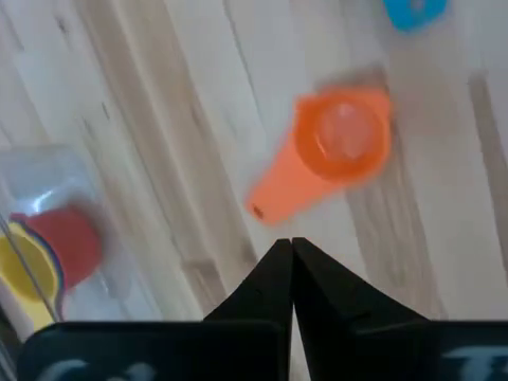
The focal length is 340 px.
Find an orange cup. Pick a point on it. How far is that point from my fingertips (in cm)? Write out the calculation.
Where the fingertips would meet: at (288, 253), depth ≈ 11.0 cm
Orange cup: at (332, 155), depth ≈ 22.5 cm
Ahead = object depth - fingertip depth = 22.5 - 11.0 = 11.5 cm
Right of the fingertips ≈ 4.0 cm
Down from the fingertips ≈ -4.5 cm
Total distance = sqrt(ahead^2 + right^2 + down^2) = sqrt(11.5^2 + 4.0^2 + (-4.5)^2) = 13.0 cm
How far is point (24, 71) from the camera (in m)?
0.319
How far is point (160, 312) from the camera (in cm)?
36.0
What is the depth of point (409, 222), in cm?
24.1
